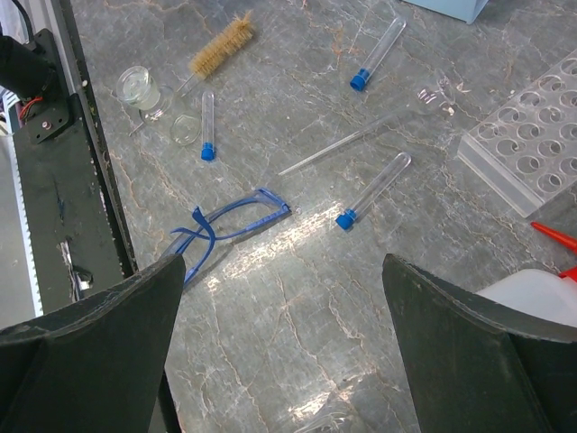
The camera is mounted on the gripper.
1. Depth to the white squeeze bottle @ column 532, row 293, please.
22.4 cm
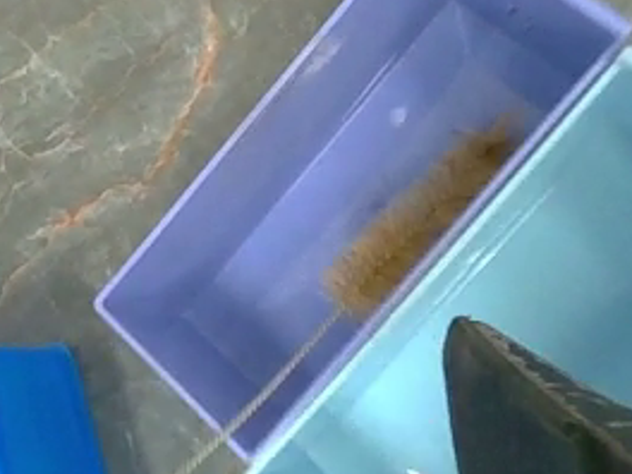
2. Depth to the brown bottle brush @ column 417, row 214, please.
35.0 cm
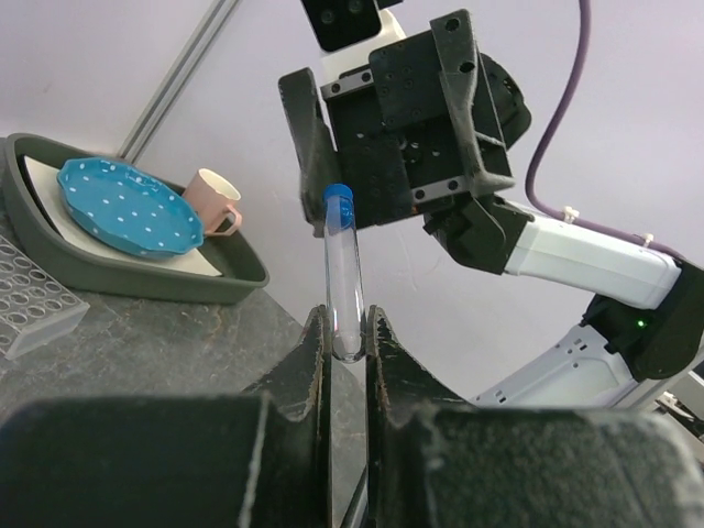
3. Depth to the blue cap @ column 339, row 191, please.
18.3 cm
